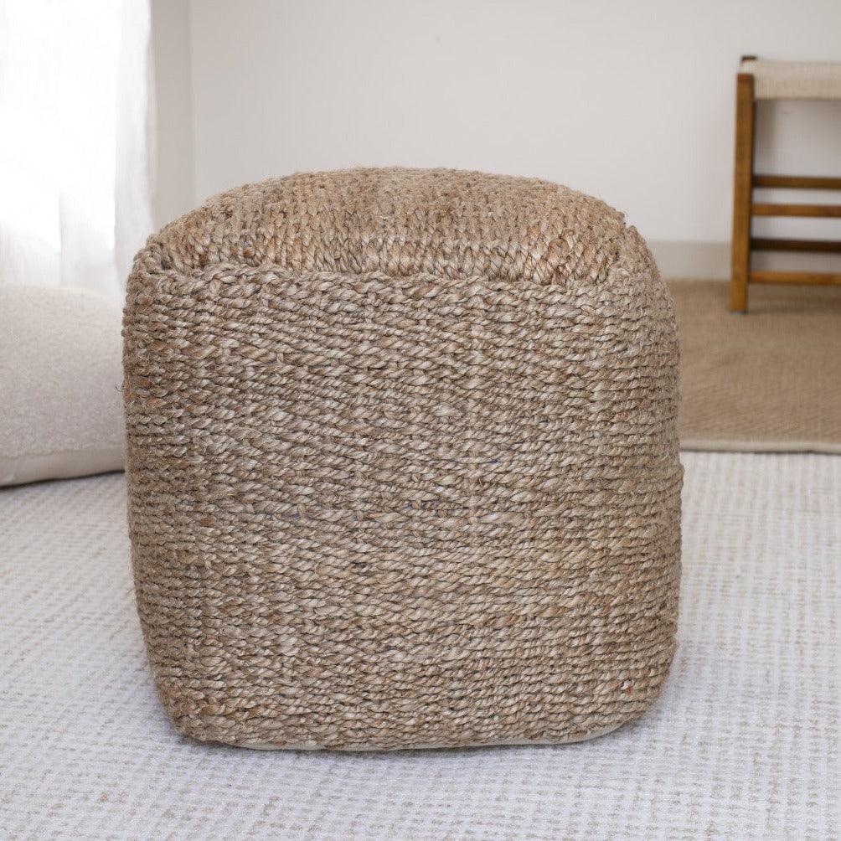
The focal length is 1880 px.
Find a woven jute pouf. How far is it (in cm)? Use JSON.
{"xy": [401, 463], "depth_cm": 150.9}
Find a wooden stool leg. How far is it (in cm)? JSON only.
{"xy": [742, 193], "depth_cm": 331.5}
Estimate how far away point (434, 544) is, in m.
1.525
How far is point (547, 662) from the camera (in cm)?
156.7
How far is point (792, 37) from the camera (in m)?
3.501
